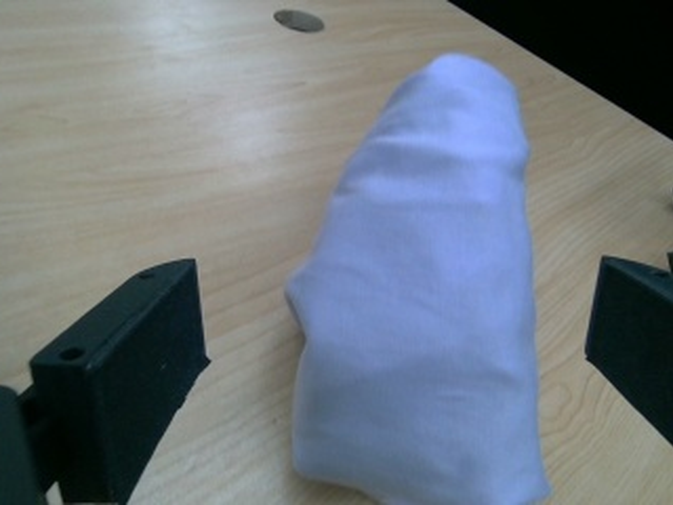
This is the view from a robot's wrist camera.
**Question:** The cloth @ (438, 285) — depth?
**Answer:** 5.3 in or so.

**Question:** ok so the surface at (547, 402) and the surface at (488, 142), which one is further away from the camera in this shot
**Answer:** The surface at (547, 402).

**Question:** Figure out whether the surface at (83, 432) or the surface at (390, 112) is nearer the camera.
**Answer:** The surface at (83, 432) is nearer.

